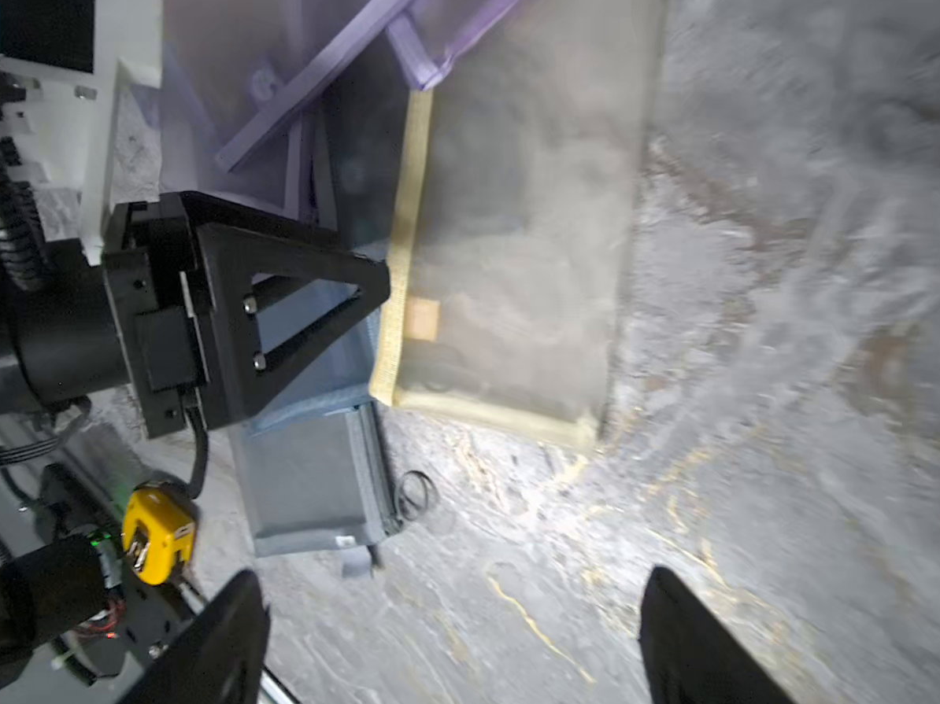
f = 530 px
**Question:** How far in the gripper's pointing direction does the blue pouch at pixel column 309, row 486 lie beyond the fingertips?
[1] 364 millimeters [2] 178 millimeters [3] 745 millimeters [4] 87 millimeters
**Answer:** [2] 178 millimeters

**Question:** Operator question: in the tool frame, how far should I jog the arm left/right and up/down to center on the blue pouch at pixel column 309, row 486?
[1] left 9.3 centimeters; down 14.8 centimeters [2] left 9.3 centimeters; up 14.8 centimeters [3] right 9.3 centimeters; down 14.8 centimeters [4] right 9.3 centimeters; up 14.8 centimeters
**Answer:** [1] left 9.3 centimeters; down 14.8 centimeters

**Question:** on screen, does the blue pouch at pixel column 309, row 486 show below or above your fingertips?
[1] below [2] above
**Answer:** [2] above

